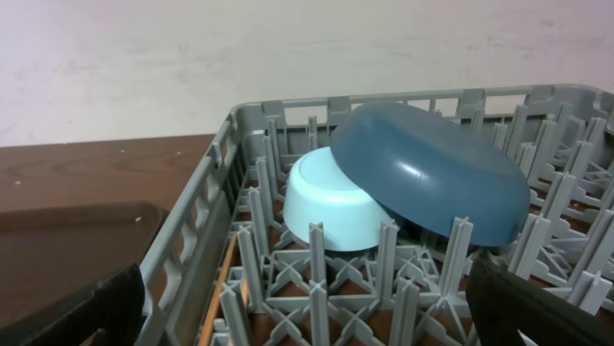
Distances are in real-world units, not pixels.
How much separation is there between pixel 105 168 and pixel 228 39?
29.8cm

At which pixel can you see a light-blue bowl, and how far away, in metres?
[329, 208], 0.266 metres

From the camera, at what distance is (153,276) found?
0.650 ft

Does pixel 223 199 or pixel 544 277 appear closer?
pixel 544 277

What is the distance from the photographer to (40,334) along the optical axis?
0.058 metres

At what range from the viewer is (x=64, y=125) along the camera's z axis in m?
0.620

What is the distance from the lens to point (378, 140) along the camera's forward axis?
272 millimetres

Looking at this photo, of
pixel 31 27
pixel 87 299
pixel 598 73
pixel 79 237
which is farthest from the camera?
pixel 598 73

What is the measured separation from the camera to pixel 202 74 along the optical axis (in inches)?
22.55

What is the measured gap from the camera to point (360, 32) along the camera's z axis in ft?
1.770

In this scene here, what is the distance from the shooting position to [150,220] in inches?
15.60

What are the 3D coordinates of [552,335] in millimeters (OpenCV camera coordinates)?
(47, 31, 63)

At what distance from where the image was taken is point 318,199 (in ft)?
0.883

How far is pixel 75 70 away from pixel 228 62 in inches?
10.91

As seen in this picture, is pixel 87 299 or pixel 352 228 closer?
pixel 87 299

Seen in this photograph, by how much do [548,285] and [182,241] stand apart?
315mm

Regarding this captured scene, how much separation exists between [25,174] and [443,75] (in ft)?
2.415

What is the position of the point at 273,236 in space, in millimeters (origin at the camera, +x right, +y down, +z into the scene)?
(-37, 68, 351)
